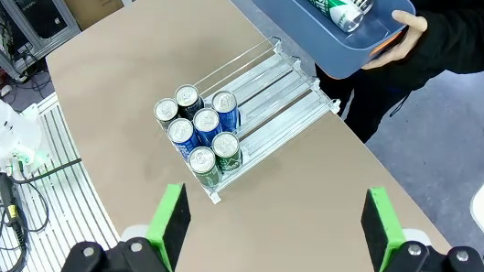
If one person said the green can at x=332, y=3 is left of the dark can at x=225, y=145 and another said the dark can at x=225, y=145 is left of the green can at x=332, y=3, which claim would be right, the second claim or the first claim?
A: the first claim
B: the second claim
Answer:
B
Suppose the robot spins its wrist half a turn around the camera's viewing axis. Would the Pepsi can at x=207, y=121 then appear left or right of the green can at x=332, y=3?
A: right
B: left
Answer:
A
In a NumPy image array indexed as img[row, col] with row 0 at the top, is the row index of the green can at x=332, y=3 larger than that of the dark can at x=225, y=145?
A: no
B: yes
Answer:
A
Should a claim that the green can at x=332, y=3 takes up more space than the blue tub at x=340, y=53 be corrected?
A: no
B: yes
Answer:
B
